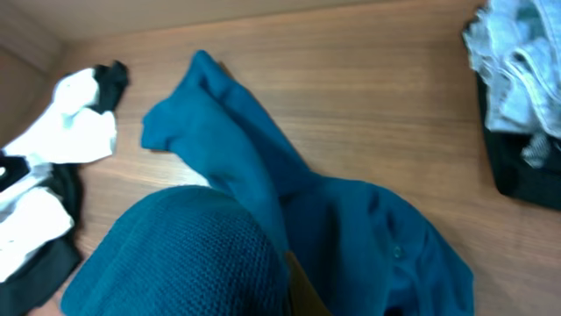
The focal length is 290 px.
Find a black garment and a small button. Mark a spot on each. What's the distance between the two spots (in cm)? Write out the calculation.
Black garment: pixel (111, 77), depth ≈ 65.3 cm
Small button: pixel (398, 250), depth ≈ 31.0 cm
Gap in the image plane ≈ 59.1 cm
Depth gap = 65.3 − 31.0 = 34.3 cm
Straight-line distance = √(gap in the image plane² + depth gap²) = √(59.1² + 34.3²) = 68.3 cm
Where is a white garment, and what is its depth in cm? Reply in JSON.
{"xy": [513, 39], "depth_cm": 31.0}
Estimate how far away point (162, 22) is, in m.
0.675
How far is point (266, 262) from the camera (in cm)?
7.4
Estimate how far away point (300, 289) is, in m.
0.065
